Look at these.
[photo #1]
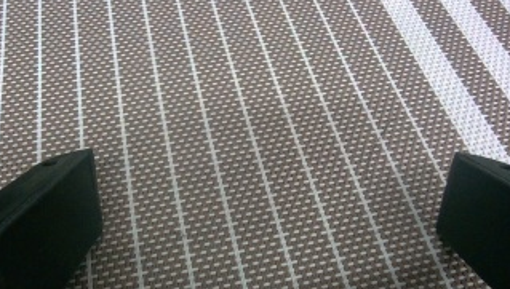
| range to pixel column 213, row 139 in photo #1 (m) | 0.106 |
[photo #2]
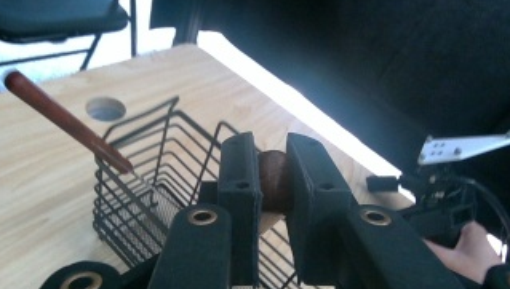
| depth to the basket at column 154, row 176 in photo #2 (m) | 0.350 |
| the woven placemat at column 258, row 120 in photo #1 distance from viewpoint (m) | 0.109 |
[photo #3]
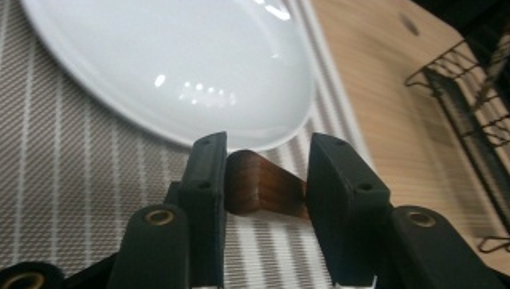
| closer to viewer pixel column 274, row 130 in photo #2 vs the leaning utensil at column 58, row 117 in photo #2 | leaning utensil at column 58, row 117 in photo #2 |
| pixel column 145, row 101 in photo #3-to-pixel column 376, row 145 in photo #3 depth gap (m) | 0.139 |
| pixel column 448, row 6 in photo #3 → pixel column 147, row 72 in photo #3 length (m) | 1.707 |
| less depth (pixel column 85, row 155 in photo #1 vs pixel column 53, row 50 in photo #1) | pixel column 85, row 155 in photo #1 |
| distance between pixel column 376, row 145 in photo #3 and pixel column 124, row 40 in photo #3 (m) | 0.229 |
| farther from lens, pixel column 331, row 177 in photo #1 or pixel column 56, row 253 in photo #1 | pixel column 331, row 177 in photo #1 |
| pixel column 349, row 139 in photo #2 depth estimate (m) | 1.402 |
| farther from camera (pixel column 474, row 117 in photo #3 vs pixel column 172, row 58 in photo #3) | pixel column 474, row 117 in photo #3 |
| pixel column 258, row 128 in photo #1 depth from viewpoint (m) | 0.108 |
